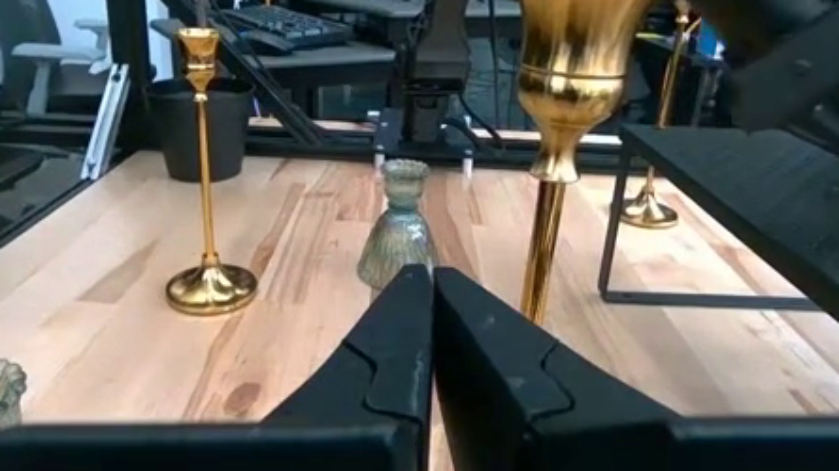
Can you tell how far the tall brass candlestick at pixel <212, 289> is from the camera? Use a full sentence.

The tall brass candlestick at pixel <212, 289> is at a depth of 451 millimeters.

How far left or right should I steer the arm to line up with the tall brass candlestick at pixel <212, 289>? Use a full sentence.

The arm's lateral step to align the jaws with the tall brass candlestick at pixel <212, 289> is 137 millimeters left.

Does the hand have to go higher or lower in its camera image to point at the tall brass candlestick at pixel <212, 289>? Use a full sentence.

In my own camera frame, to point at the tall brass candlestick at pixel <212, 289> I have to go down.

